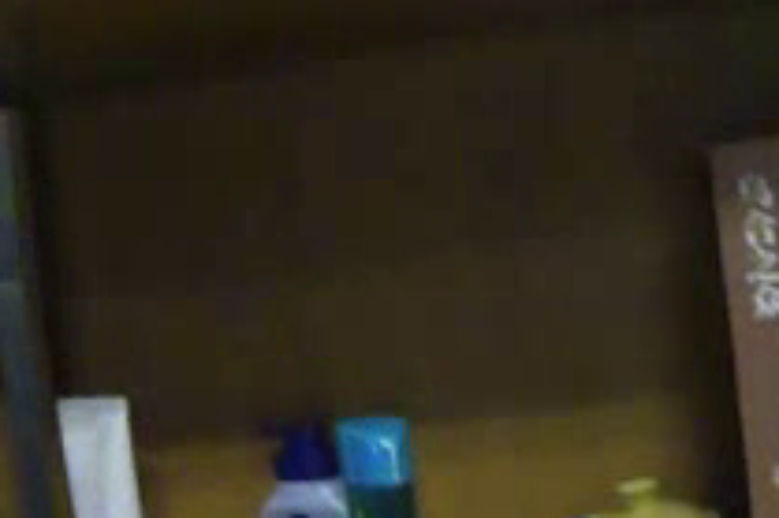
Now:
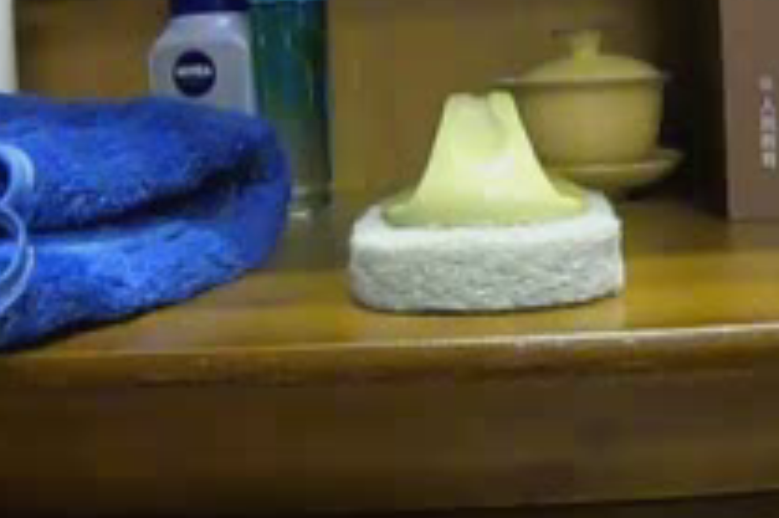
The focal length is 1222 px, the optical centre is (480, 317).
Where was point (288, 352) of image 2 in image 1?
out of view
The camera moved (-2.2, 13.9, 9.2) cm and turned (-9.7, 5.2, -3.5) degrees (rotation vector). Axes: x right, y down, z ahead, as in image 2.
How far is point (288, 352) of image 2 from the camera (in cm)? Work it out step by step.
In image 1: out of view, so can't triangulate
Depth by eye ≈ 27.8 cm
